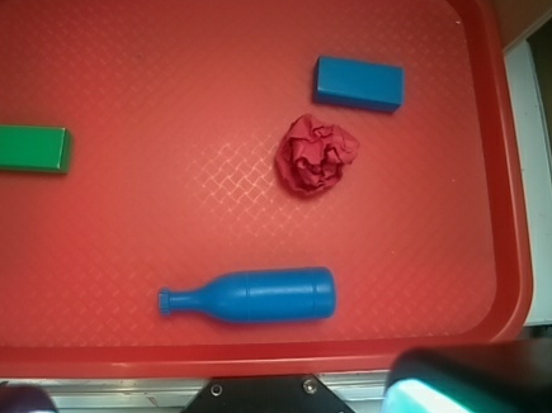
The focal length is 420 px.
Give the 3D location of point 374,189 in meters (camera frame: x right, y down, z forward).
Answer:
(0.069, -0.012, 0.302)

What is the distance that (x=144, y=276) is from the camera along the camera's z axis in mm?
275

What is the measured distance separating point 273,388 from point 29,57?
288 millimetres

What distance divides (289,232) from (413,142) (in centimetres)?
11.0

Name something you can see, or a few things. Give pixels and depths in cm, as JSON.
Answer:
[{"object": "tray", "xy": [226, 357], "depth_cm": 26.2}, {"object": "crumpled red rag", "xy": [317, 155], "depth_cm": 27.0}, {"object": "small blue block", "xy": [358, 84], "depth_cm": 30.3}, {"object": "blue bottle", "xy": [254, 295], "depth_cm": 25.7}, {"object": "green block", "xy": [26, 146], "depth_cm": 26.8}]

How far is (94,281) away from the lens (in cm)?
27.1

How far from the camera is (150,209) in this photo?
0.927ft

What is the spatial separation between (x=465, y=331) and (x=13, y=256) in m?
0.318

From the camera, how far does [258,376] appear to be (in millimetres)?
263

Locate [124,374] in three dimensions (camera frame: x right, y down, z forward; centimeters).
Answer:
(-9.6, 10.7, 25.2)

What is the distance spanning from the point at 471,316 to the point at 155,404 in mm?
226

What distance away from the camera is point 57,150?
27.0 cm

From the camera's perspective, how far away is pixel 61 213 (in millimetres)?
275

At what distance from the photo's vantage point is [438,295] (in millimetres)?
296

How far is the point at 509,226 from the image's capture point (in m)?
0.300
